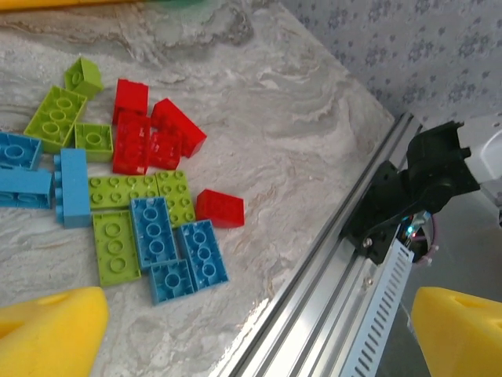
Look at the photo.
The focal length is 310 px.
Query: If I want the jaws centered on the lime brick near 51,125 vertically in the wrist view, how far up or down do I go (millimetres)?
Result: up 4
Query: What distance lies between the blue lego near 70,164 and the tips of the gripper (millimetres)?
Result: 238
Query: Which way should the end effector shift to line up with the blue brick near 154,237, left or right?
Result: left
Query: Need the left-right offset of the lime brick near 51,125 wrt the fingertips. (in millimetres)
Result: left 191
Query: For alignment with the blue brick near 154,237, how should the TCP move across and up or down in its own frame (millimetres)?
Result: left 93; down 85
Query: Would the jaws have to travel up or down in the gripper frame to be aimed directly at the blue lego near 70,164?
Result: down
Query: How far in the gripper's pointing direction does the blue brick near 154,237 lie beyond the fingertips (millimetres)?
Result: 159
